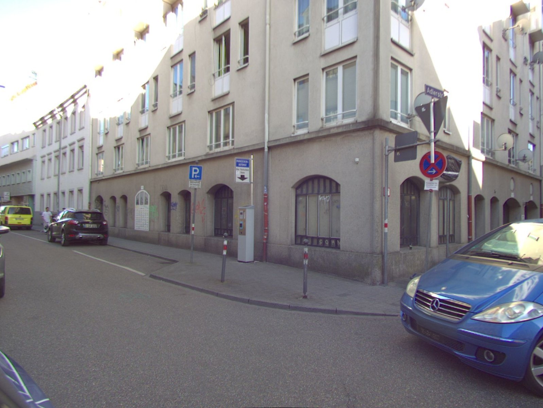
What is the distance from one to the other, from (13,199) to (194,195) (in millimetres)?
36874

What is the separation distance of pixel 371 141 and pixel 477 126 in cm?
658

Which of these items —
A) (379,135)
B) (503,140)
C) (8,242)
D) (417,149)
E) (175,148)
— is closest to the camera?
(417,149)

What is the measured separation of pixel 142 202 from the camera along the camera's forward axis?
55.8 feet

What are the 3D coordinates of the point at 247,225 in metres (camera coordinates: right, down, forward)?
(-0.81, 0.73, 11.52)

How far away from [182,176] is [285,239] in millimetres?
6442

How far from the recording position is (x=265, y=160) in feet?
34.2

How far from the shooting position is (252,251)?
10069mm

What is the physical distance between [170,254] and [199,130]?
4.74 meters

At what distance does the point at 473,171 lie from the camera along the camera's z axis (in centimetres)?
1128

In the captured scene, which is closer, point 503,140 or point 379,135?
point 379,135

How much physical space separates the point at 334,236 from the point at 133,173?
12820mm

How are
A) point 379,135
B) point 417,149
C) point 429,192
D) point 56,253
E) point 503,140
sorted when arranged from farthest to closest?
point 56,253, point 503,140, point 429,192, point 379,135, point 417,149

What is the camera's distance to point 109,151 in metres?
20.8

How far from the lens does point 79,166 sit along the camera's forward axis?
1005 inches

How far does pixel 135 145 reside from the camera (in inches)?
705

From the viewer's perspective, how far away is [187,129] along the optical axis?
13.9 metres

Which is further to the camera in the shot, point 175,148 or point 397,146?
point 175,148

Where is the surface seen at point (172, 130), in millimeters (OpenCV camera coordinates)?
(-4406, -3172, 15210)

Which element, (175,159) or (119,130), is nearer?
(175,159)

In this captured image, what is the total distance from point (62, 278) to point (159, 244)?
748 centimetres

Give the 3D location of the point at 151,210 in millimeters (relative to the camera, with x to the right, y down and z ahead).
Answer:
(-5680, 323, 16235)

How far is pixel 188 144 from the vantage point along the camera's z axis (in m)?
13.9
